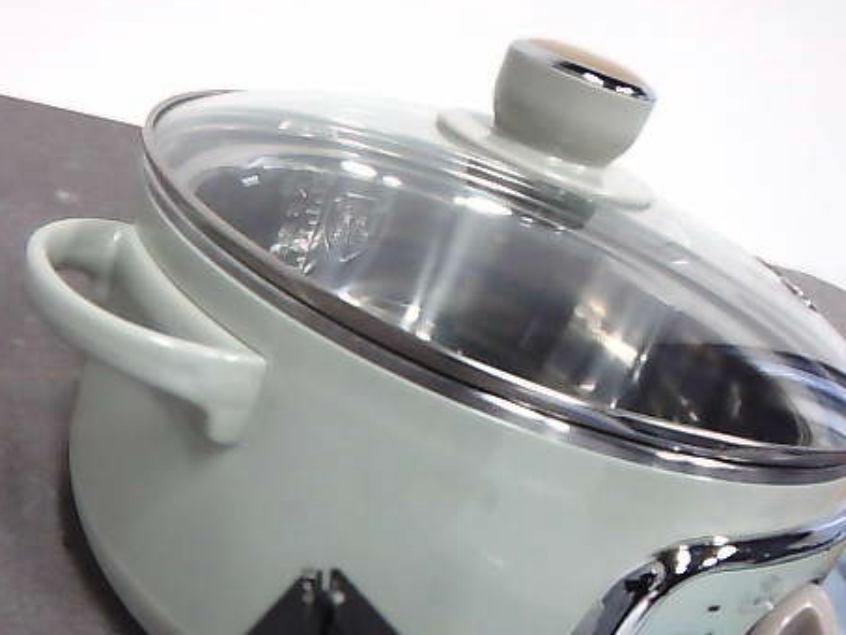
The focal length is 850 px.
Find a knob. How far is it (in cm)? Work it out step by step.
Position in the image: (566, 103)
Opposite edges: (499, 75), (640, 131)
Size in pixels = √((640 - 499)² + (131 - 75)²) = 152 px
Physical size ≈ 4.3 cm
Distance from the camera = focal length × physical size / size in pixels = 850 × 4.3 / 152 = 24.0 cm
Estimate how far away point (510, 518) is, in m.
0.19
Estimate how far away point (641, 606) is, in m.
0.20
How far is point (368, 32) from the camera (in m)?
0.75
